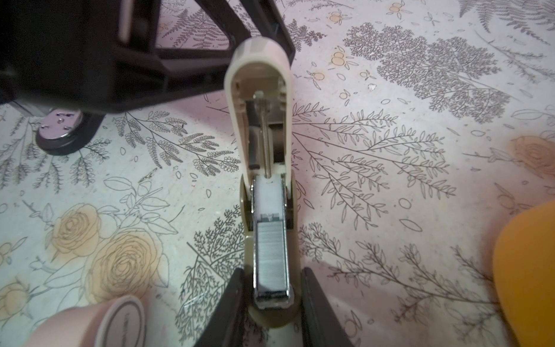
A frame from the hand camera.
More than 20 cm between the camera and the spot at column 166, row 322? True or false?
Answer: False.
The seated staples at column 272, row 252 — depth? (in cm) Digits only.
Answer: 9.0
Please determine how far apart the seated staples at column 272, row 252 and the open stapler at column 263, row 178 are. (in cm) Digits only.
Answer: 3.2
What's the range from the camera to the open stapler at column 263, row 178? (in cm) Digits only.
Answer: 9.9
